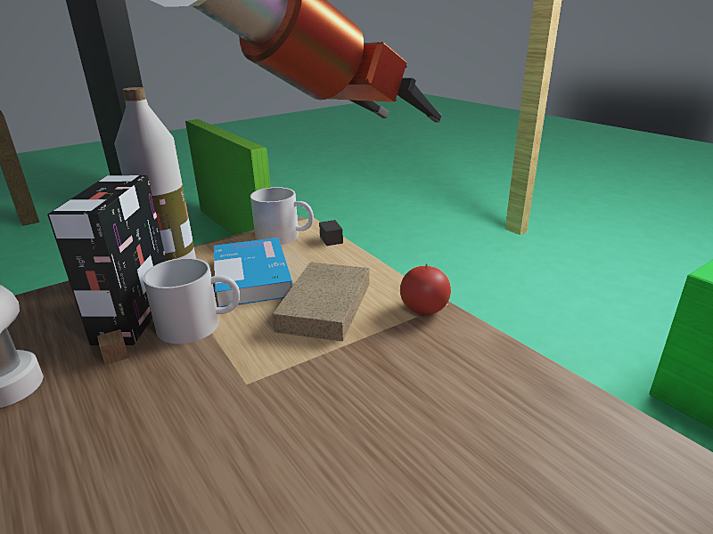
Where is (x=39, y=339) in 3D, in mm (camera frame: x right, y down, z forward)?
(-455, 104, 727)

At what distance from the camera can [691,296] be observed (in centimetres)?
137.5

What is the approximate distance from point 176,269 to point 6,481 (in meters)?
0.332

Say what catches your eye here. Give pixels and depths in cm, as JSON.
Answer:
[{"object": "block", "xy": [112, 347], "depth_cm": 66.7}, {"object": "mug", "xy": [277, 214], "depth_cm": 96.6}, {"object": "box", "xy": [323, 302], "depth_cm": 74.1}]

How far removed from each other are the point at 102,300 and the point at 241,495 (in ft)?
1.124

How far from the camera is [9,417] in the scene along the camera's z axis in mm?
589

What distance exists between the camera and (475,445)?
0.539 m

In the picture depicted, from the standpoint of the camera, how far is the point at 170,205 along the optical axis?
2.693 feet

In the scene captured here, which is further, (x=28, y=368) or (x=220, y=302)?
(x=220, y=302)

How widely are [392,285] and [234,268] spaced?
265mm

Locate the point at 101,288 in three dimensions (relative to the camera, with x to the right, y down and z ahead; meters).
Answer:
(-0.336, 0.029, 0.667)

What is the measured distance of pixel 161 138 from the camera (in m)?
0.782

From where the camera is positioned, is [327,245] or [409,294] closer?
[409,294]

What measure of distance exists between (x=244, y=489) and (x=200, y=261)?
35.4 centimetres

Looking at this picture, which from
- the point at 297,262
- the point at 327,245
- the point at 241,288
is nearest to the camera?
the point at 241,288

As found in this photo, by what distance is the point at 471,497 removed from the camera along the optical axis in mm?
483

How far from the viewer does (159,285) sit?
29.06 inches

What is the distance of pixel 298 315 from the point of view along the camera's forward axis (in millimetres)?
711
